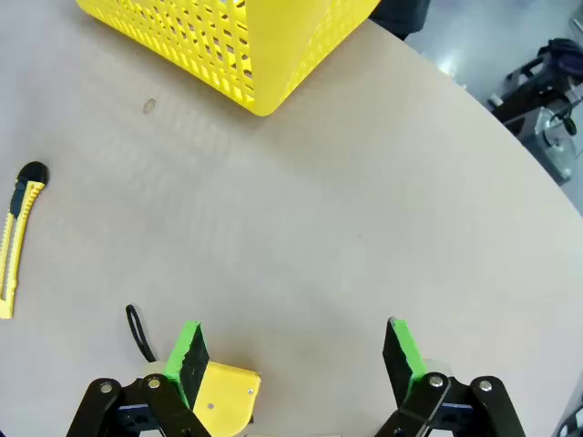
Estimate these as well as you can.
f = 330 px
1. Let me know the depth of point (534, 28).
Roughly 1854 mm.
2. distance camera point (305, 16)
132 mm, roughly.
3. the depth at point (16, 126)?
Estimated at 243 mm.
